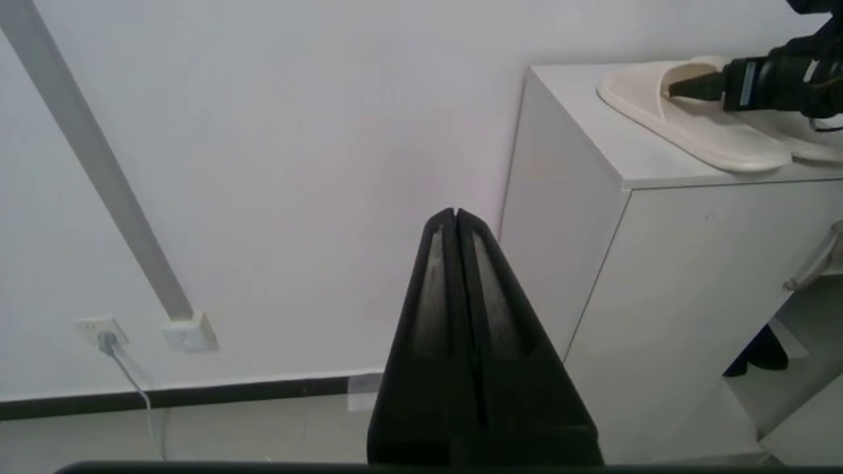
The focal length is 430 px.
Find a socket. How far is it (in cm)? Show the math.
Position in the image: (88, 327)
Edges: (78, 332), (120, 330)
Apparent size = √((120 − 78)² + (332 − 330)²) = 42 px
True size ≈ 6.0 cm
Distance from the camera = focal length × true size ÷ apparent size = 430 × 6.0 ÷ 42 = 61.4 cm
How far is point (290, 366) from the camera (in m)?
0.758
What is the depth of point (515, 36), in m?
0.455
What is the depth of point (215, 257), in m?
0.584
